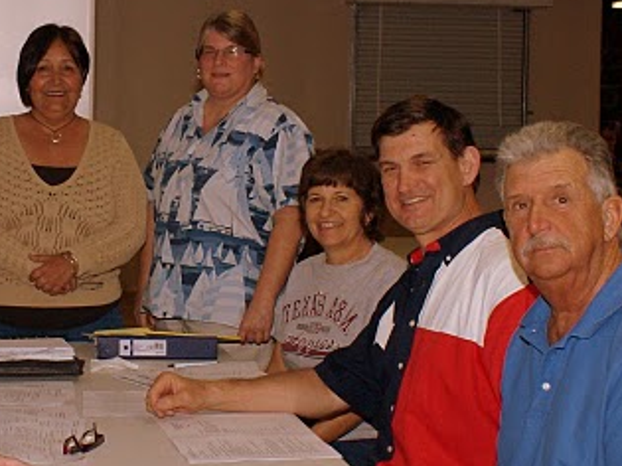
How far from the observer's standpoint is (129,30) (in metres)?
12.0

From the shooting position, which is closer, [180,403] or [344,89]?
[180,403]

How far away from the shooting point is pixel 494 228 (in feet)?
10.8

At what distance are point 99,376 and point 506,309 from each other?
1268mm

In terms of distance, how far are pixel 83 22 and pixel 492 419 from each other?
3.06 metres

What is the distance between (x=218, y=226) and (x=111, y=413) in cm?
160

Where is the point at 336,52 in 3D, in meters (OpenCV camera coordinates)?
(0.21, -1.52, 12.46)

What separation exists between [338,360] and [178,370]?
1.62 feet

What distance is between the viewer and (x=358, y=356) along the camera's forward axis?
3547mm

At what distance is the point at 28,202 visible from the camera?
180 inches

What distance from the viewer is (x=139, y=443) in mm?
3000

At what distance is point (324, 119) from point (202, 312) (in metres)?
7.73

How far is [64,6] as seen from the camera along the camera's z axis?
567 cm

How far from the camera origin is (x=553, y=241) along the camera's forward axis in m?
2.60

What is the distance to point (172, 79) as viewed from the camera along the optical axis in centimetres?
1215

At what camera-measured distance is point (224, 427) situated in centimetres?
319

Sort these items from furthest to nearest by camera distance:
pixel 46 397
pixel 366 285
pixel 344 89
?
pixel 344 89 → pixel 366 285 → pixel 46 397

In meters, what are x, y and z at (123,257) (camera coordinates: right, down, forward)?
(-0.59, 0.08, 4.60)

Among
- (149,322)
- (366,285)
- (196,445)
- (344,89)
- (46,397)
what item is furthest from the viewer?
(344,89)

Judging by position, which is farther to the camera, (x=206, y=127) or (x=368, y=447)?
(x=206, y=127)

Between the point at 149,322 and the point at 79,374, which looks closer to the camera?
the point at 79,374

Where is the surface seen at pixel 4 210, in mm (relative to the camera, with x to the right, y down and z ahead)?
(-964, -73, 4560)

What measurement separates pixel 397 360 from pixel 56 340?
4.29 feet
